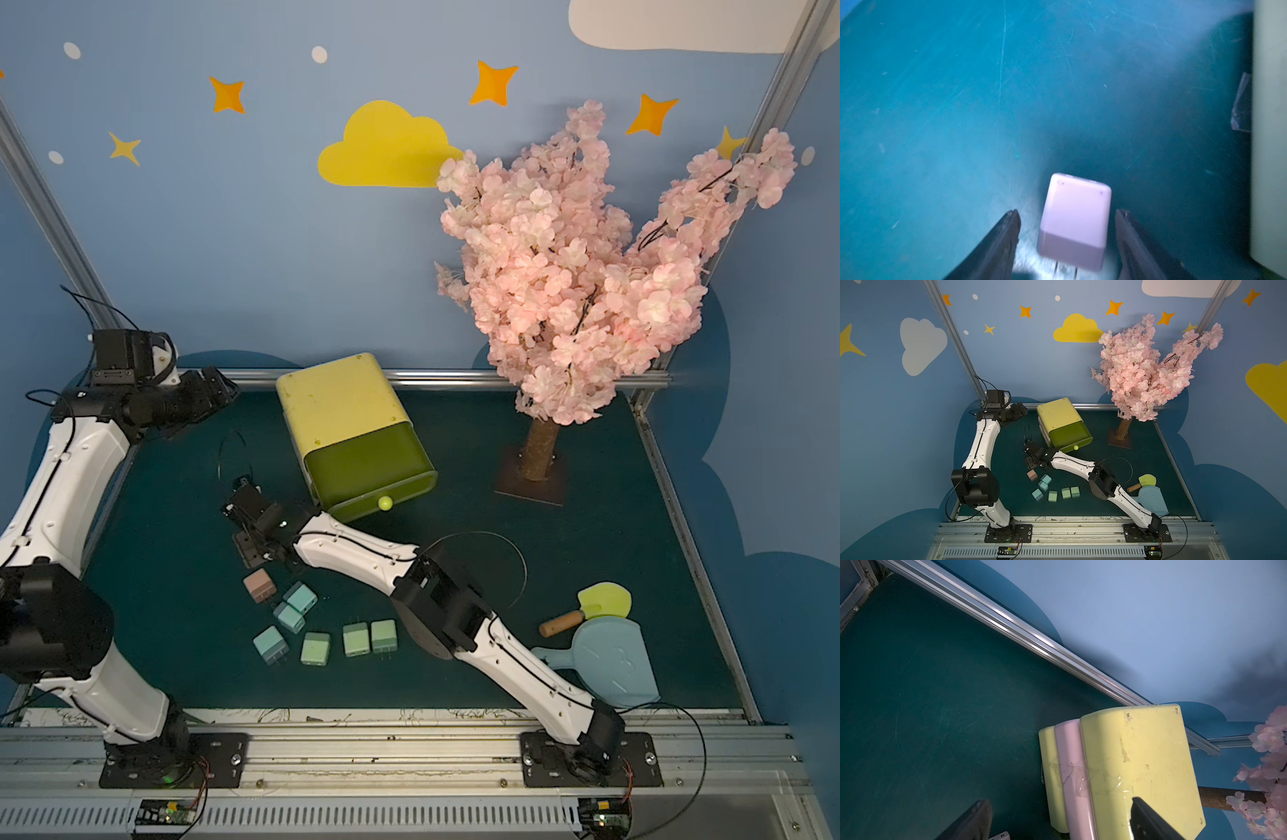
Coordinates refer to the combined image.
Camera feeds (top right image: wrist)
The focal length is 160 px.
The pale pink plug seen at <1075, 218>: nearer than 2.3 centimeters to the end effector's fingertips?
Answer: yes
